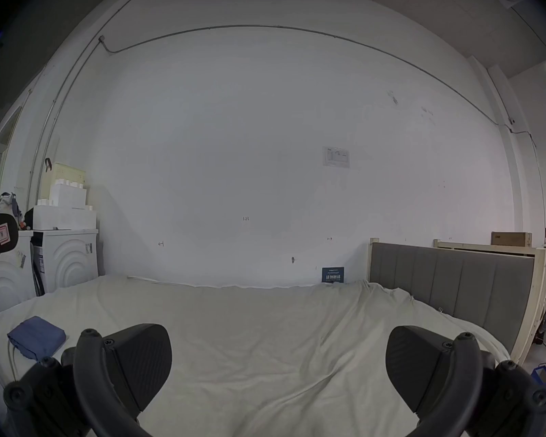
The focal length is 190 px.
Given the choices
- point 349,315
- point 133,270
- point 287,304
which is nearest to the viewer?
point 349,315

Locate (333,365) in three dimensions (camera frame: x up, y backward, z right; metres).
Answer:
(-0.398, -0.408, 0.163)

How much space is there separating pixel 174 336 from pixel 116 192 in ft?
4.599

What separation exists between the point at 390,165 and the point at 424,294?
1.195 metres

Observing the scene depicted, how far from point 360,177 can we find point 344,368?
139.0 centimetres

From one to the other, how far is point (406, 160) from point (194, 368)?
208.1 centimetres

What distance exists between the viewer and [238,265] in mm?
1319

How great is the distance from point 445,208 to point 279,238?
1811 millimetres

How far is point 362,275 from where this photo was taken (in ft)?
4.530

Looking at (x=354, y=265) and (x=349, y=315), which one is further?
(x=354, y=265)

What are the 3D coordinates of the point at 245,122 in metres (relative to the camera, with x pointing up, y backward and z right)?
(0.751, -1.401, -0.216)

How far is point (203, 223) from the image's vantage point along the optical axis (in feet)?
4.349

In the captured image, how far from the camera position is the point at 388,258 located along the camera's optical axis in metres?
1.068

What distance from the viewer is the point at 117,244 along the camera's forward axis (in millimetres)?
1257

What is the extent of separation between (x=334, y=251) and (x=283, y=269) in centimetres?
41.1

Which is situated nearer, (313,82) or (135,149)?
(135,149)

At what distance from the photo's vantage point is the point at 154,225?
1.297 m

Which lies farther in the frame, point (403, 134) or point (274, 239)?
point (403, 134)

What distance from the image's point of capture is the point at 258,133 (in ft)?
4.598

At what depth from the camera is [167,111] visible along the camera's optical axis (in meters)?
1.360

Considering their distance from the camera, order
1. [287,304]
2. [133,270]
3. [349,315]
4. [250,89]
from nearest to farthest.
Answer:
[349,315] → [287,304] → [133,270] → [250,89]

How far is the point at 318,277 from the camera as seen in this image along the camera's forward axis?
135.5 centimetres

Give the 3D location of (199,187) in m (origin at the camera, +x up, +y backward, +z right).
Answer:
(0.227, -1.342, -0.537)
